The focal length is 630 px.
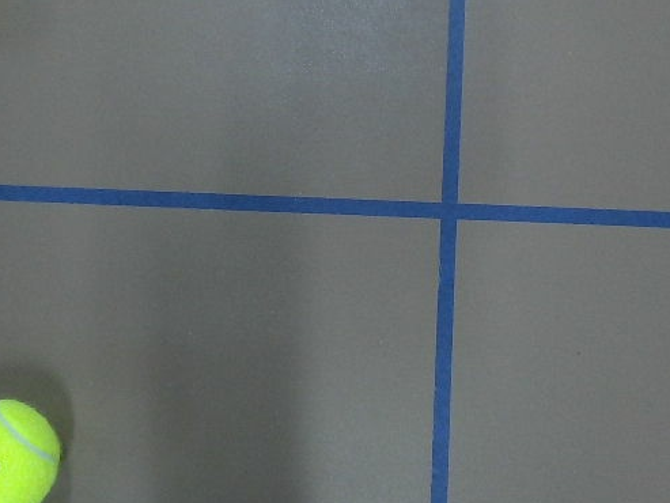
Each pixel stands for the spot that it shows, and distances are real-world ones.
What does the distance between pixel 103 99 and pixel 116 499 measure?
0.251 meters

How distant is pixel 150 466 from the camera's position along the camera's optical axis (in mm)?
389

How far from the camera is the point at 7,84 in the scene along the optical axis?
15.83 inches

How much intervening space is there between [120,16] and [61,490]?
301mm

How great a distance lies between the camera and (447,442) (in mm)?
387

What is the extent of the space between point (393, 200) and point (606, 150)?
0.138m

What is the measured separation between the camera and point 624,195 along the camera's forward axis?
39.3cm

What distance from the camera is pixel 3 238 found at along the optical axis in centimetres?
39.7

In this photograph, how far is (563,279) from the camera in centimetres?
39.1

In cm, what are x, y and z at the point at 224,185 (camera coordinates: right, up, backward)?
(-7.0, 4.2, -39.7)

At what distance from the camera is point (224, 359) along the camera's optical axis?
1.284ft

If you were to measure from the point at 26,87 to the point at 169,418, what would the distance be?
230mm

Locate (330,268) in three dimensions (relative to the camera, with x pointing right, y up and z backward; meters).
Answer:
(-0.003, -0.011, -0.393)

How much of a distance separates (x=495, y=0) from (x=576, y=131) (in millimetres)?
99

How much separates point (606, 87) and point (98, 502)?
0.411 meters

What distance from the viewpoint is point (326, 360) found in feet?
1.281

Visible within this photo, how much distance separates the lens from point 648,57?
1.303 ft

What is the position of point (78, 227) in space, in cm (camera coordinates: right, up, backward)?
(-16.3, 1.5, -39.7)
